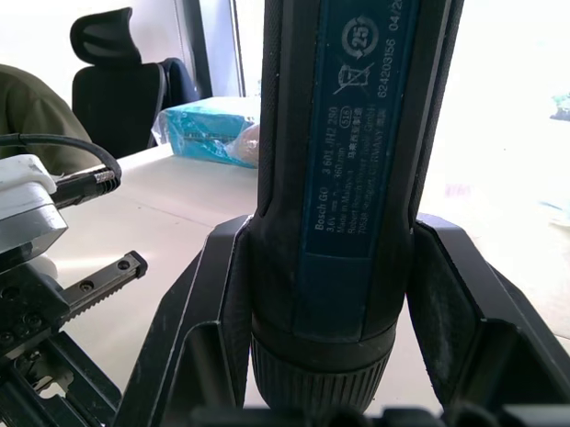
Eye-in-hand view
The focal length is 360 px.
Estimate the camera's range to point (280, 265). Report lengths in millimeters.
approx. 74 millimeters
Work out how far point (452, 309) is from the camera's viewpoint. Report lengths in millimeters.
approx. 64 millimeters
Please tell me the depth of point (247, 342) as seen from the camera. Report lengths in millimeters.
approx. 78 millimeters
Estimate how far from the lens point (4, 302) is. Report lengths in millimeters.
approx. 132 millimeters
